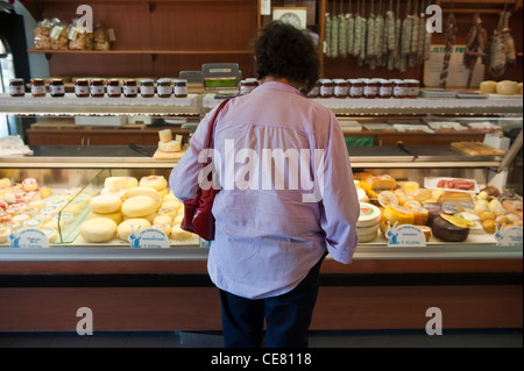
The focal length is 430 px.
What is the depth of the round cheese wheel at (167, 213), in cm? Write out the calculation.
Endpoints: (158, 210), (176, 215)
Real size ≈ 11.8 cm
Apparent size = sqrt((176 - 158)^2 + (215 - 210)^2) = 19 px
Depth = focal length * real size / apparent size = 430 * 11.8 / 19 = 267.1 cm
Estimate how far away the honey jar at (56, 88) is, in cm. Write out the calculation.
Endpoints: (57, 78), (57, 97)
Real size ≈ 10.1 cm
Apparent size = 97 - 78 = 19 px
Depth = focal length * real size / apparent size = 430 * 10.1 / 19 = 228.6 cm
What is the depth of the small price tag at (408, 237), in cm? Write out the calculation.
Endpoints: (385, 235), (425, 235)
Real size ≈ 23.4 cm
Apparent size = 425 - 385 = 40 px
Depth = focal length * real size / apparent size = 430 * 23.4 / 40 = 251.6 cm
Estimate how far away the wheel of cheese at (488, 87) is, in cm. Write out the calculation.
Endpoints: (479, 86), (496, 86)
Real size ≈ 10.8 cm
Apparent size = 496 - 479 = 17 px
Depth = focal length * real size / apparent size = 430 * 10.8 / 17 = 273.2 cm
